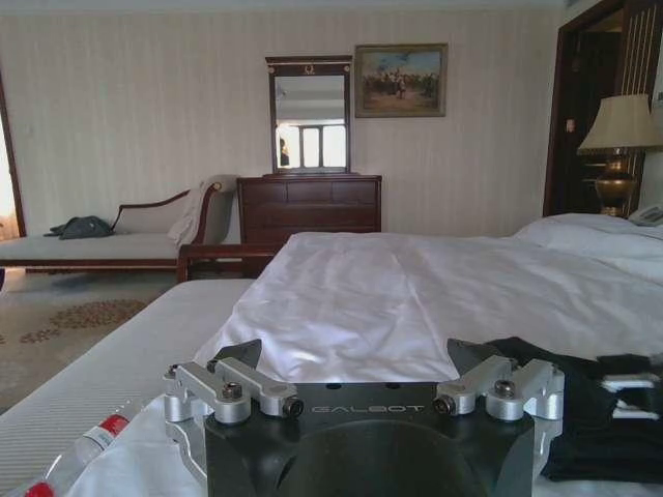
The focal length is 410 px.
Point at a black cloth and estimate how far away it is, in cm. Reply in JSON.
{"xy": [88, 227], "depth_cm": 344.1}
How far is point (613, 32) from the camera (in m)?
3.26
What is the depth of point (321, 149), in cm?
361.3
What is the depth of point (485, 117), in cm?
359.7
